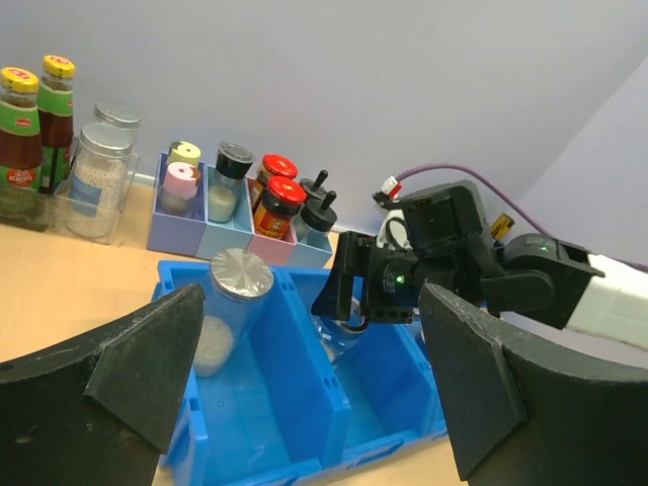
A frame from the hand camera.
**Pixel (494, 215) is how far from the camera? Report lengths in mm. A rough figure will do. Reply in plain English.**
1010mm or so.

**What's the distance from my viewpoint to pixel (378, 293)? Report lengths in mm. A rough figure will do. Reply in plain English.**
Around 422mm.

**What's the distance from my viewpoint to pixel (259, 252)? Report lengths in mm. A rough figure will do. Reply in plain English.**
Roughly 634mm.

